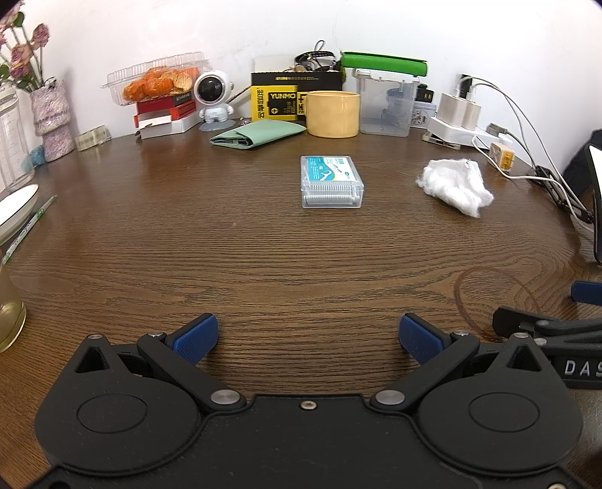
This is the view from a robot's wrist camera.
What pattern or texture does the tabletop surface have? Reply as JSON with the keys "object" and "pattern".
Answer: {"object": "tabletop", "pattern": "wood grain"}
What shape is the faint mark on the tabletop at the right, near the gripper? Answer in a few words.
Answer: A ring, roughly circular
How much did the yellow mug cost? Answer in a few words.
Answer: Can't tell from the photo
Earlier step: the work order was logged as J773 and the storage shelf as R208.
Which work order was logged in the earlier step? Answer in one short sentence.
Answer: The work order was logged as J773.
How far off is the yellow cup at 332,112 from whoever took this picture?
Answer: The yellow cup at 332,112 sits about 0.421 m away.
